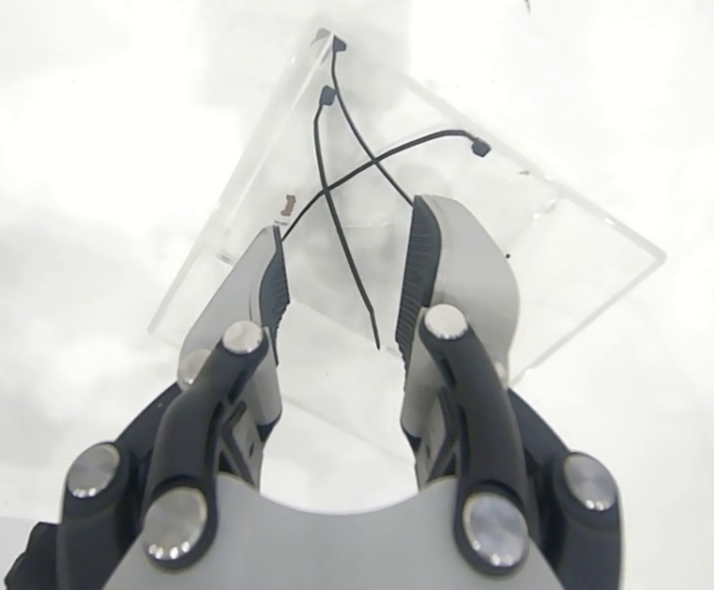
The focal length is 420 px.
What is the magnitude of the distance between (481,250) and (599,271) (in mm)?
73

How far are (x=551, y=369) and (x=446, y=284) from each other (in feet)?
0.341

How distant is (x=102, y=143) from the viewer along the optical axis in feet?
0.414

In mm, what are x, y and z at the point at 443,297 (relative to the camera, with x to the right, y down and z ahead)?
(19, -1, 94)

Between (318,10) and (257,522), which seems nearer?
(257,522)

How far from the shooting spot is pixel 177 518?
63 millimetres

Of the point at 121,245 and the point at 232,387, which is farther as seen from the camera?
the point at 121,245

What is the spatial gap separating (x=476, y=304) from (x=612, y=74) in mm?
80

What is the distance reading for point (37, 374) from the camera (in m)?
0.188

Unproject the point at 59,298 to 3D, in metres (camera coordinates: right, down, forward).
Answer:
(-0.119, 0.000, 0.163)

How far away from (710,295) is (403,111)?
0.125 metres

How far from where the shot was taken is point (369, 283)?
155 millimetres

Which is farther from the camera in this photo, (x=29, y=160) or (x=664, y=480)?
(x=664, y=480)

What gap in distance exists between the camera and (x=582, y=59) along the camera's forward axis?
0.357 ft

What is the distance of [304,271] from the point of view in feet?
0.502

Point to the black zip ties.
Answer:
(346,238)

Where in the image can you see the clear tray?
[564,254]

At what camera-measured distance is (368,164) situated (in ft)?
0.422

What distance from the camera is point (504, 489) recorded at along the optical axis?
2.70 inches
